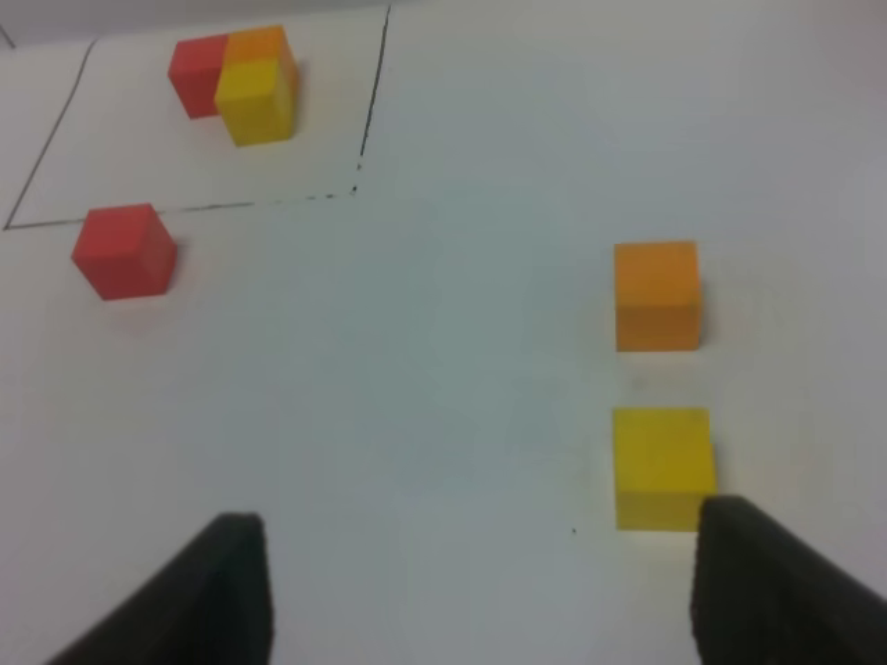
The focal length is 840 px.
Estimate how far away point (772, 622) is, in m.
0.110
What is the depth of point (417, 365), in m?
0.455
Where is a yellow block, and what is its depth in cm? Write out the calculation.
Position in the image: (663, 466)
Opposite edges: (665, 408), (665, 531)
Size in the image = 531 − 408 = 123 px
Physical size ≈ 5.4 cm
Distance from the camera = focal length × physical size ÷ size in the image = 840 × 5.4 ÷ 123 = 36.9 cm
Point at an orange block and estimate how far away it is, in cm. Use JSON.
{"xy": [657, 295], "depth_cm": 40.8}
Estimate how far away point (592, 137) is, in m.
0.553
